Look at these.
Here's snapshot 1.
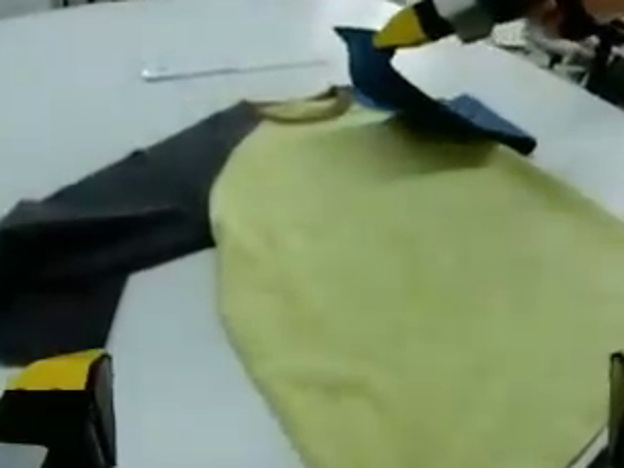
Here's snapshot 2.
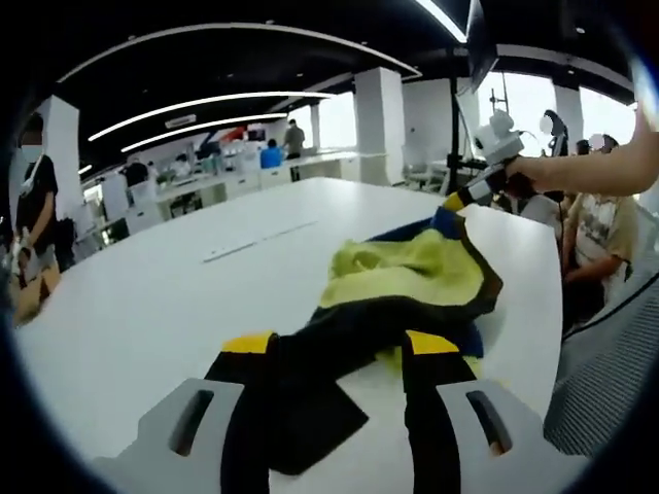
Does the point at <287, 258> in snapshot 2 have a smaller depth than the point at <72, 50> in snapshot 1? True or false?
True
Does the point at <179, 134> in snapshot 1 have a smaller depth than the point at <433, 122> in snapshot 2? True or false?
True
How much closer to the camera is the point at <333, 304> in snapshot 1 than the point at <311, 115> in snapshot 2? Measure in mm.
5143
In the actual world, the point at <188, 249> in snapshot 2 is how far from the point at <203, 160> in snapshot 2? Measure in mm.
5516
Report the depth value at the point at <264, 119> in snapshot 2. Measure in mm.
5528
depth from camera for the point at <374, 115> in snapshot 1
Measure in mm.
461
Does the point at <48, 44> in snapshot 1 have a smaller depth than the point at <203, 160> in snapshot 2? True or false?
True
